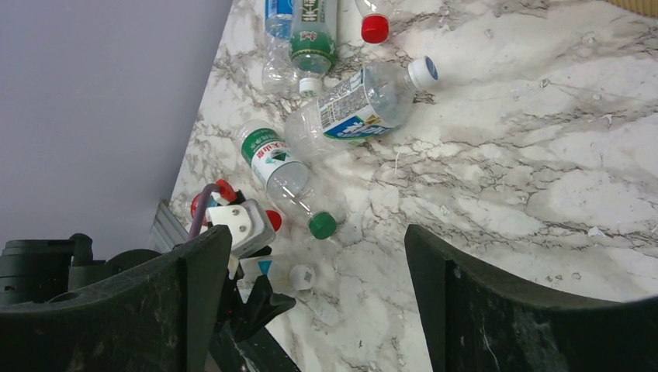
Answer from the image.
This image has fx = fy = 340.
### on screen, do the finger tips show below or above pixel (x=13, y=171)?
In the image, the finger tips are below pixel (x=13, y=171).

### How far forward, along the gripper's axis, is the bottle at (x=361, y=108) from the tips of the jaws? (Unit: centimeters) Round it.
21 cm along the approach axis.

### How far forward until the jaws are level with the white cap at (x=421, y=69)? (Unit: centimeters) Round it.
Still 21 cm.

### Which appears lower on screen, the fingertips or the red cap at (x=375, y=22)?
In the frame, the fingertips appear lower than the red cap at (x=375, y=22).

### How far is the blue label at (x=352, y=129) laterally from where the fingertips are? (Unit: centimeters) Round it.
Approximately 3 cm to the right.

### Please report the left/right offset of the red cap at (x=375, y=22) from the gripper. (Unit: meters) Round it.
0.06 m to the right, approximately.

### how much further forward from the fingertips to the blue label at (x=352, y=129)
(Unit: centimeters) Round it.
Around 21 cm forward.

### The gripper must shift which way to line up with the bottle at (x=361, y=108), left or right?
Right, that's it.

